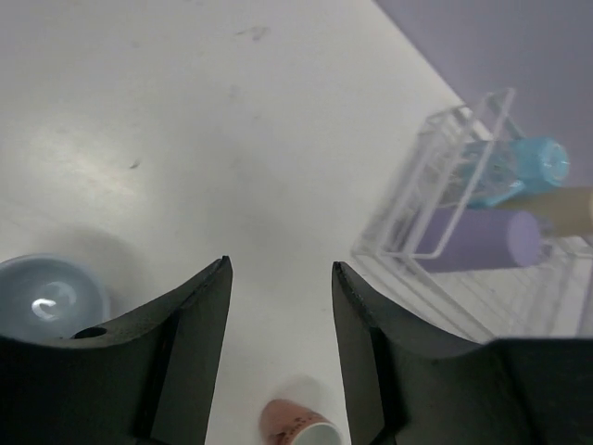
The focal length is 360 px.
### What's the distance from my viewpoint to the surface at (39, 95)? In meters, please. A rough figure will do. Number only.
0.33

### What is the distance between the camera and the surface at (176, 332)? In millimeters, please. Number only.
83

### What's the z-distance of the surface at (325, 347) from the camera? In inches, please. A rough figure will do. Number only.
18

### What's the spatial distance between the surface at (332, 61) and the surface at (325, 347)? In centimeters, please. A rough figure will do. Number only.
37

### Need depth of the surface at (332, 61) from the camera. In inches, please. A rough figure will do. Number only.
19

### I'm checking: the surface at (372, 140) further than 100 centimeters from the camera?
No

